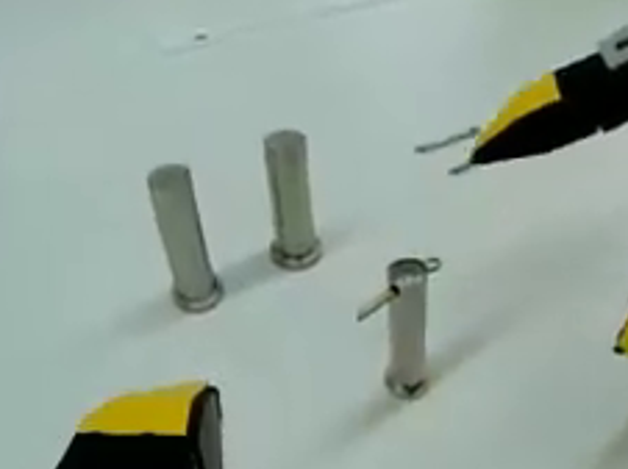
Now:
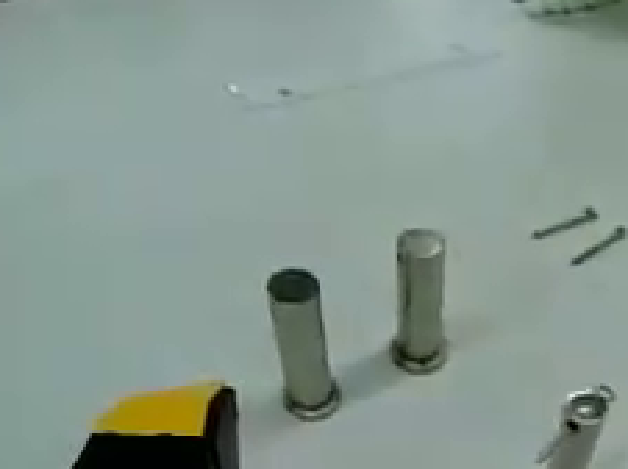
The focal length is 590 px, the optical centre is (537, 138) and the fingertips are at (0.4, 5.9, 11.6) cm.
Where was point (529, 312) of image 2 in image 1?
[404, 215]
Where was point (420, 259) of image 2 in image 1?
[284, 156]
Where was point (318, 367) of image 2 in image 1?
[198, 259]
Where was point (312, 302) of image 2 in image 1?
[184, 190]
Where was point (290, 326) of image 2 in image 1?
[168, 216]
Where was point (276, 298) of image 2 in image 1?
[154, 189]
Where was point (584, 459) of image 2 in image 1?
[419, 329]
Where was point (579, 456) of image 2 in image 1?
[413, 325]
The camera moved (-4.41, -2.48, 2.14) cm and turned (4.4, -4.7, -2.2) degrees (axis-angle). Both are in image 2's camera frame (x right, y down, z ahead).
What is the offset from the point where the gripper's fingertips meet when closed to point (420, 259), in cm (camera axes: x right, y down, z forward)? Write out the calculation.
In image 1: (284, 156)
Lens distortion: too large to triangulate
Depth ~ 21.9 cm
Right of the camera = (x - centre x) * depth / focal length = (420 - 537) * 21.9 / 590 = -4.3 cm
Down from the camera = (y - centre y) * depth / focal length = (259 - 138) * 21.9 / 590 = 4.5 cm
From the fingertips = (right, down, depth) - fingertips = (-4.3, 4.5, 21.9) - (0.4, 5.9, 11.6) = (-4.7, -1.4, 10.3) cm
Would closing now pinch that exact spot? no
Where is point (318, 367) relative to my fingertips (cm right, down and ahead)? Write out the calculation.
In image 1: (198, 259)
Lens distortion: too large to triangulate
Depth ~ 20.2 cm
Right of the camera ~ -8.4 cm
Down from the camera ~ 8.8 cm
From the fingertips = (right, down, depth) - fingertips = (-8.4, 8.8, 20.2) - (0.4, 5.9, 11.6) = (-8.8, 2.9, 8.6) cm
Would closing now pinch that exact spot? no
